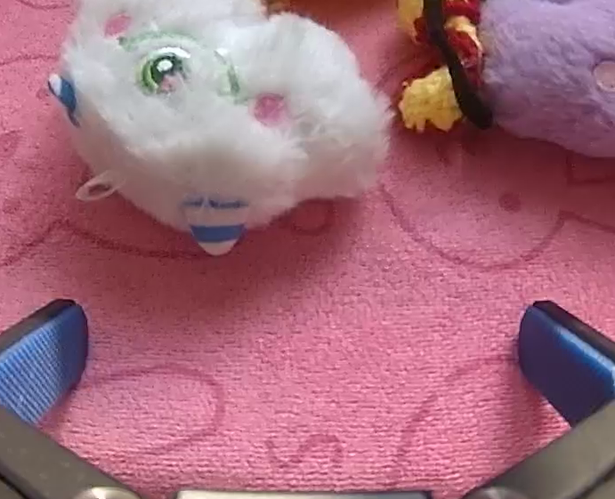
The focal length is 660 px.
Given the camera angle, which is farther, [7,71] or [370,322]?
[7,71]

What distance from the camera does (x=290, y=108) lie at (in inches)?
5.89

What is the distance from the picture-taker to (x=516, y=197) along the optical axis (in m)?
0.178

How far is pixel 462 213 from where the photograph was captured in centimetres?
17.5

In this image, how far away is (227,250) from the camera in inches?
6.64

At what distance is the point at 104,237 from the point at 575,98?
0.129 meters

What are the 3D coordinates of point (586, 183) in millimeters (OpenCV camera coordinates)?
(81, -17, 181)

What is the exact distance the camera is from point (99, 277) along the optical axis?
0.164 metres

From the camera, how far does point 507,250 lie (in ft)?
0.554

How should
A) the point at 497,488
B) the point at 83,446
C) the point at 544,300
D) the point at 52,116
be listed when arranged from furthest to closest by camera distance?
the point at 52,116
the point at 544,300
the point at 83,446
the point at 497,488

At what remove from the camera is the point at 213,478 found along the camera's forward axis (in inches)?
5.49

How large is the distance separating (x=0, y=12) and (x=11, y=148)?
0.233 feet

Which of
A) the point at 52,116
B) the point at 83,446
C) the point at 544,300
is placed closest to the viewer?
the point at 83,446

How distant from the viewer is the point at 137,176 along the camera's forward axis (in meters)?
0.144

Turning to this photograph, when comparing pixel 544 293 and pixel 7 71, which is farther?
pixel 7 71

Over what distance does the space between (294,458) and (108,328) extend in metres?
0.055

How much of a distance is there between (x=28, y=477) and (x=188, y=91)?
0.322ft

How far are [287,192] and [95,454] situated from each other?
0.074 m

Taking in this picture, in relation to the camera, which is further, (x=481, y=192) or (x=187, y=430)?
(x=481, y=192)

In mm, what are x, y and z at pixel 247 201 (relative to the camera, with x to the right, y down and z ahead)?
(-13, -11, 148)

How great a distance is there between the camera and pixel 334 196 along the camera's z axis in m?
0.160

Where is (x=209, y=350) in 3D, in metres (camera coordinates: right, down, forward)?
(-0.023, 0.024, 0.155)
